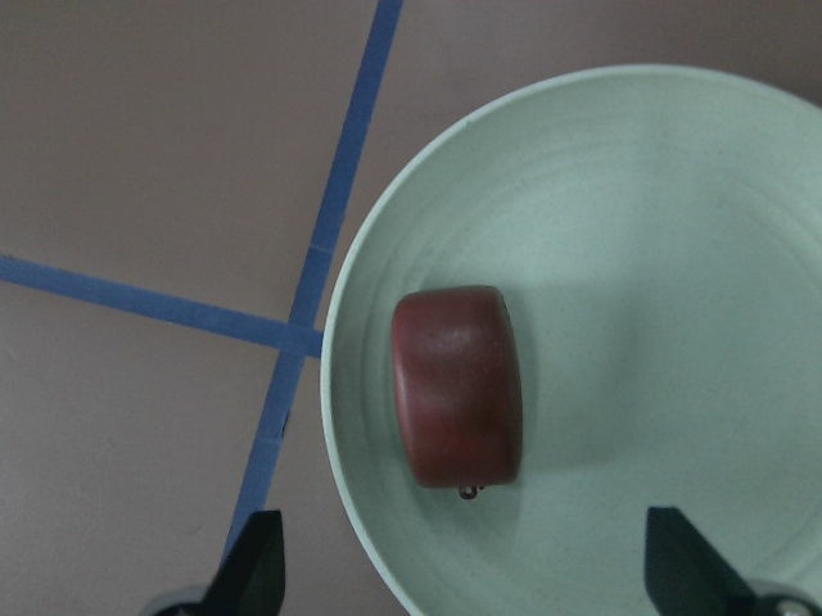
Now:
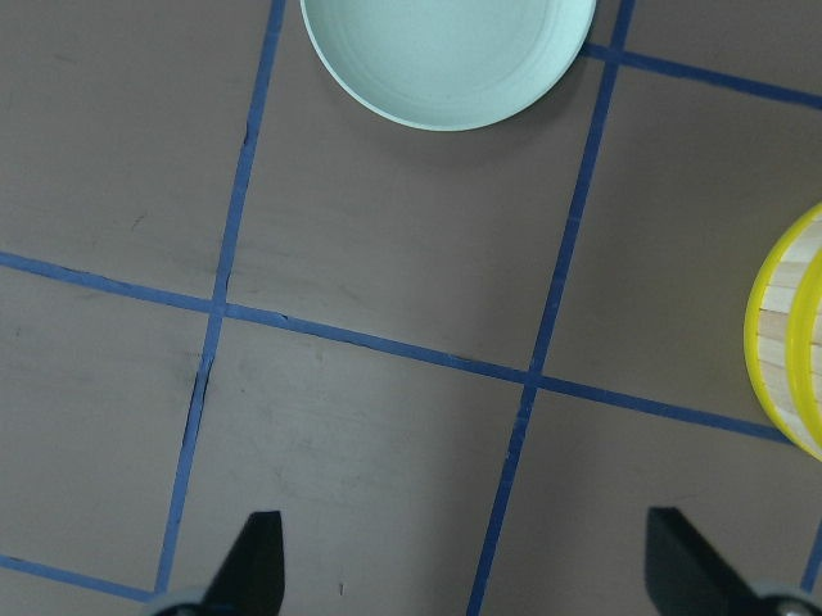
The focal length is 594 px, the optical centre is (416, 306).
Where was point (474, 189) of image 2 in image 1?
out of view
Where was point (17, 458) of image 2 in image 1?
out of view
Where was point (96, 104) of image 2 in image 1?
out of view
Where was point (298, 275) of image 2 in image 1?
out of view
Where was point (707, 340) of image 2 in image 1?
out of view
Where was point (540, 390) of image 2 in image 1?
out of view
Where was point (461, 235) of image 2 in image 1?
out of view
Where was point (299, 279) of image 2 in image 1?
out of view
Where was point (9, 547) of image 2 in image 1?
out of view
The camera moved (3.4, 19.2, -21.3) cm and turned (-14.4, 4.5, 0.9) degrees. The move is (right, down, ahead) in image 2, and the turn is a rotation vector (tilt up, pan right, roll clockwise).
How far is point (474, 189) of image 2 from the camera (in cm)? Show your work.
Match in image 1: out of view, so can't triangulate
Depth ~ 43.1 cm
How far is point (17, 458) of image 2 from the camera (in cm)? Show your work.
Match in image 1: out of view, so can't triangulate
Depth ~ 46.0 cm
